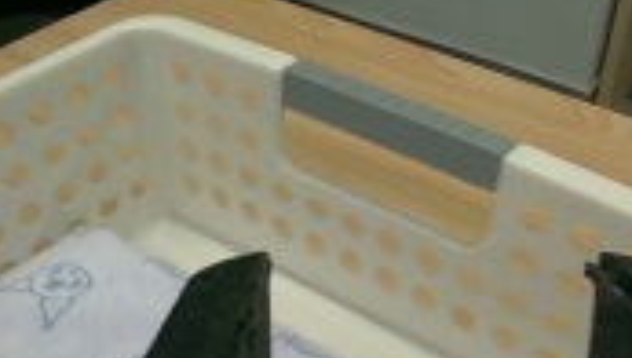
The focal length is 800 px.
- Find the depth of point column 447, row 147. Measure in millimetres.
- 226 mm
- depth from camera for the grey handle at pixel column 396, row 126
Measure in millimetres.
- 235 mm
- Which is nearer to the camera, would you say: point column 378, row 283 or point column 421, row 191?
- point column 378, row 283
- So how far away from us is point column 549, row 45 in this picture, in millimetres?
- 1388 mm
